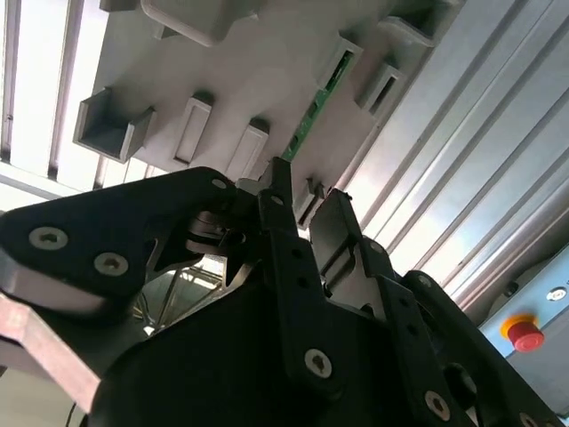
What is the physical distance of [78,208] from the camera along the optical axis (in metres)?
0.08

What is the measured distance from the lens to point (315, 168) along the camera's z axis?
0.30 meters

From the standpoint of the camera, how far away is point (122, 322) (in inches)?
2.80

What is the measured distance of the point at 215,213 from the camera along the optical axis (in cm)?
11.3

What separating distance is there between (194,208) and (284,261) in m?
0.03

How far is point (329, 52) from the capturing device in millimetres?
250

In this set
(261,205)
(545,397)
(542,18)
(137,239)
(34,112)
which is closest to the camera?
(137,239)

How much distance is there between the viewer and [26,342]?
69 millimetres

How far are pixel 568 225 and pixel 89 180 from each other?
1.483 ft

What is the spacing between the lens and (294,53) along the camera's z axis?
0.25 m

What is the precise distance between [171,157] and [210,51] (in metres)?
0.09

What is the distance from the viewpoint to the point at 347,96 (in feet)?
0.88

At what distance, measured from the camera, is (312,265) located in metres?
0.09

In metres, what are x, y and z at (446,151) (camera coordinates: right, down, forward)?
(0.139, -0.050, 0.298)

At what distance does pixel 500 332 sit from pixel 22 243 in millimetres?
413

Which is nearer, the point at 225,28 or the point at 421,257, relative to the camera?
the point at 225,28

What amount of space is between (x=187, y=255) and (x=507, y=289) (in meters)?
0.36

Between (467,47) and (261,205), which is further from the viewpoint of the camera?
(467,47)

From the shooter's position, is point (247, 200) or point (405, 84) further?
point (405, 84)

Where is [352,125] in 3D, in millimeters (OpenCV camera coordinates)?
(55, -67, 280)

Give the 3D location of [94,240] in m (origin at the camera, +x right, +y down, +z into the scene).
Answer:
(-0.040, 0.006, 0.074)

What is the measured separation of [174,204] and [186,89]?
197 mm

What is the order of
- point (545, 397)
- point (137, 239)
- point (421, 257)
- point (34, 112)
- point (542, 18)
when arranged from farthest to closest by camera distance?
point (545, 397) → point (421, 257) → point (34, 112) → point (542, 18) → point (137, 239)
